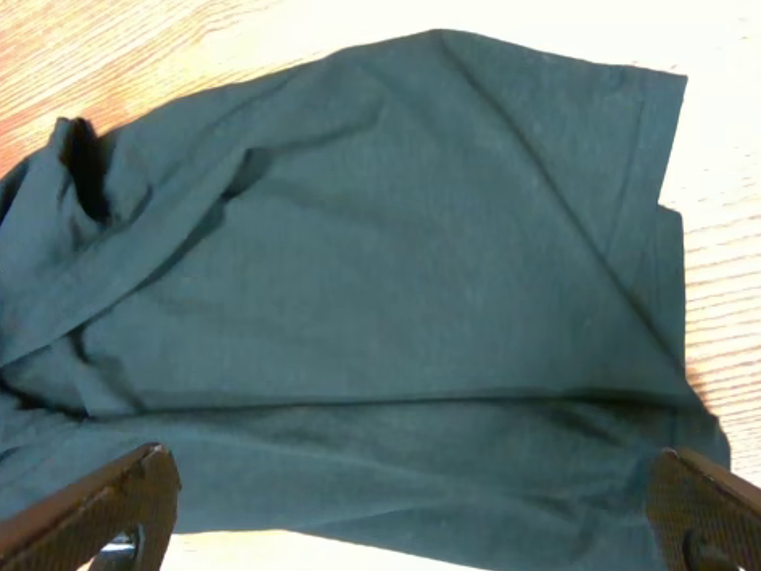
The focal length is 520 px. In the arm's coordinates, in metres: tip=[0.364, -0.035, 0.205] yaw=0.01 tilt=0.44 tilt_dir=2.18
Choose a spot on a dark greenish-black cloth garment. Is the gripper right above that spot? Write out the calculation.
Dark greenish-black cloth garment: at (328, 283)
Going straight down, the gripper lands at: (507, 316)
Error right in the image ≈ -0.113 m
Error up in the image ≈ 0.016 m
Image right, in the arm's axes = (cos(yaw), sin(yaw)) = (cos(0.01), sin(0.01)) = (1.000, 0.010)
Image up, in the arm's axes = (-sin(yaw), cos(yaw)) = (-0.010, 1.000)
Move = error right × image right + error up × image up = -0.113 × (1.000, 0.010) + 0.016 × (-0.010, 1.000) = (-0.113, 0.015) m
Target = tip + move = (0.364, -0.035) + (-0.113, 0.015) = (0.251, -0.020) m
Length of the move = √((-0.113)² + 0.015²) = 0.114 m
Lined up (within 0.02 m)? 0.114 ≥ 0.02, so no
